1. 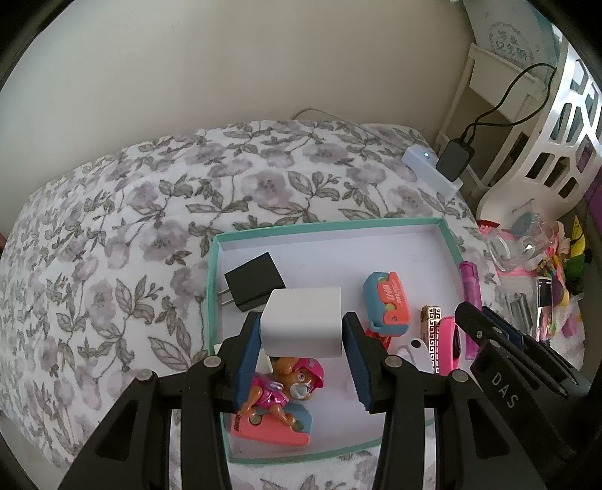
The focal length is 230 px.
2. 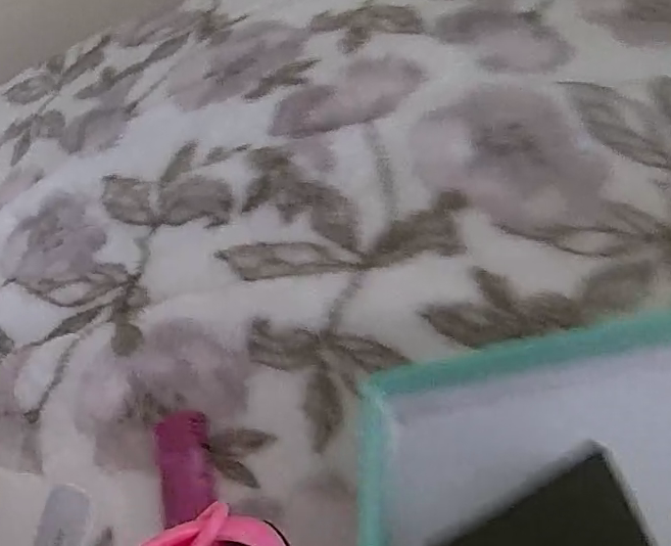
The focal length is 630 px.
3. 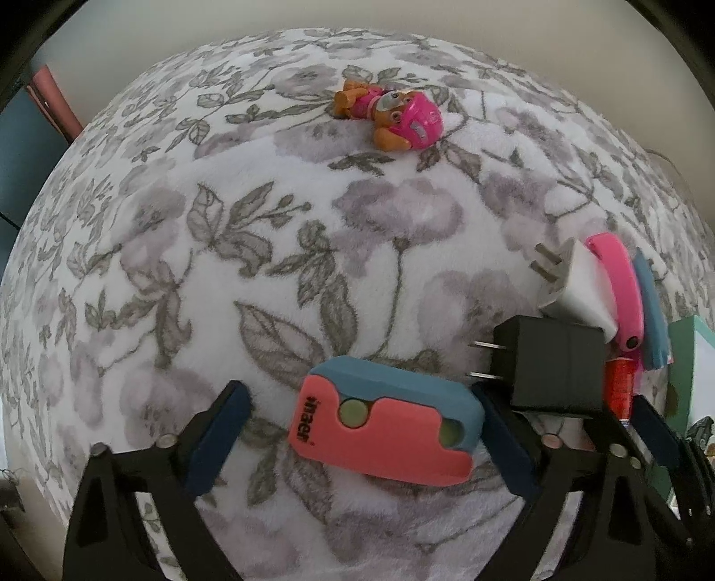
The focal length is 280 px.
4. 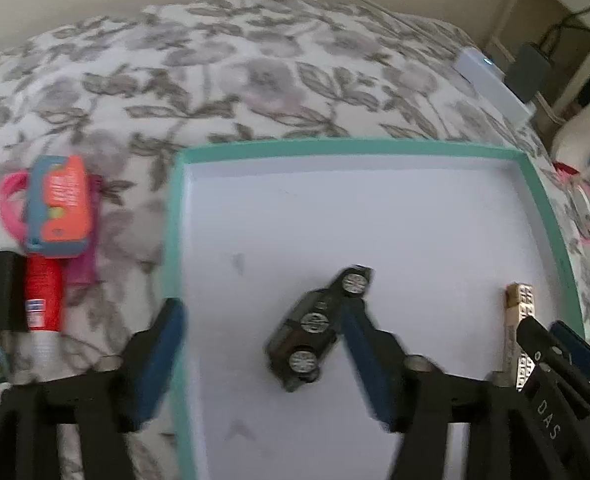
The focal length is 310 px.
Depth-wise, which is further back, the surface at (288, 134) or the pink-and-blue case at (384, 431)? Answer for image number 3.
surface at (288, 134)
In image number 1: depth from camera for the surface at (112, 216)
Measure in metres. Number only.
0.29
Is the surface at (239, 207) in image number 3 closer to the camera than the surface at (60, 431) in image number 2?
Yes
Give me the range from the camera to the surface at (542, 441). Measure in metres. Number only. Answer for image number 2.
0.17
